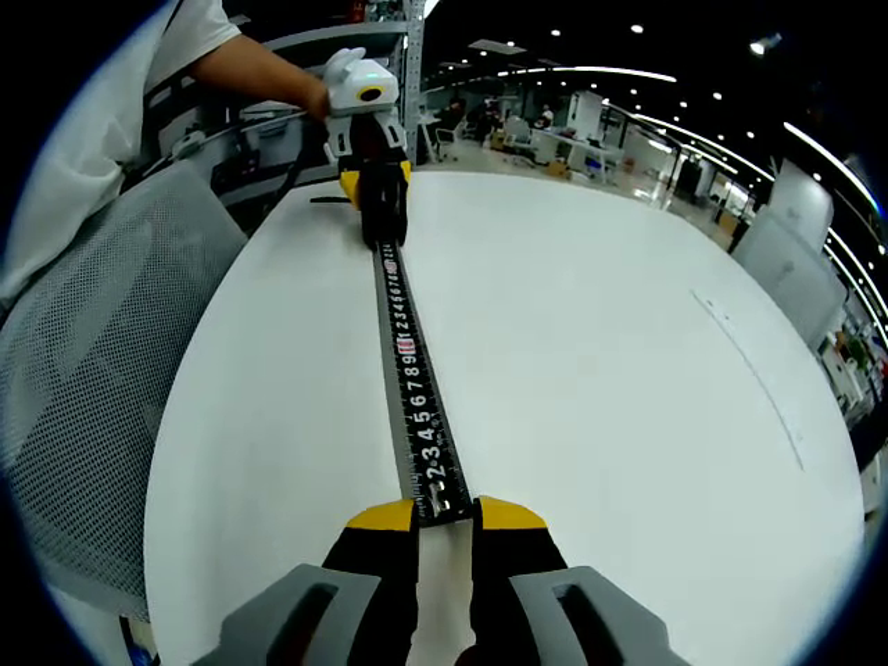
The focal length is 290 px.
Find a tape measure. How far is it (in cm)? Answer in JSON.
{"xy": [430, 468], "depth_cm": 12.7}
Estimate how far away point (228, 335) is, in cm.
18.8
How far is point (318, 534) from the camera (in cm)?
10.8
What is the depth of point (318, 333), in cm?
19.5
